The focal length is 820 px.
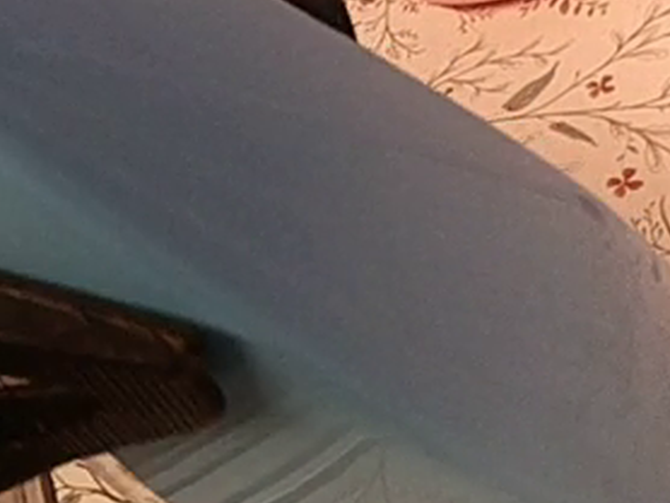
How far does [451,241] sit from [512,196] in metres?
0.018

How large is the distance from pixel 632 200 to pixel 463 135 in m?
0.182

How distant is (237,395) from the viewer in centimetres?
11.1

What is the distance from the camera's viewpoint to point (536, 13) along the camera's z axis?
0.403 metres

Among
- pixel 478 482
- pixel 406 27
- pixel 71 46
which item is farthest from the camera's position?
pixel 406 27

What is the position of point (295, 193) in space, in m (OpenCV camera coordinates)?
(-0.005, -0.008, 0.107)

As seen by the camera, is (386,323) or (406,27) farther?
(406,27)

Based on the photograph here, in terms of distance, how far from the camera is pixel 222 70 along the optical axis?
0.353 ft

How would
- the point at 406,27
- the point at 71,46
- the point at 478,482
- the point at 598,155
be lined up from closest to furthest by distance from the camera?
1. the point at 71,46
2. the point at 478,482
3. the point at 598,155
4. the point at 406,27

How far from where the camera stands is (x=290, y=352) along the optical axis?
103 millimetres

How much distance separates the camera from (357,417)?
10.9cm

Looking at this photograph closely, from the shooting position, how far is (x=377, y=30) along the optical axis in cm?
48.7

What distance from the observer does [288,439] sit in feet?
0.381

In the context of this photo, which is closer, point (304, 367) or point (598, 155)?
point (304, 367)

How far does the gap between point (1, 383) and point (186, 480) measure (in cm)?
3.5

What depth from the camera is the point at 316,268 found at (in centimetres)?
10.6

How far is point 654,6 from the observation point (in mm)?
354

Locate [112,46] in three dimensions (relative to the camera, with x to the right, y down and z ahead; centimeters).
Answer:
(-2.8, -2.6, 10.0)

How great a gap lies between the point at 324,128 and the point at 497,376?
0.044 metres

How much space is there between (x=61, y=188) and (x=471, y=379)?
0.202 ft

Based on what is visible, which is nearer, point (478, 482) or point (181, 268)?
point (181, 268)

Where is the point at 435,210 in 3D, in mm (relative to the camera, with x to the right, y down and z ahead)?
(15, -6, 120)
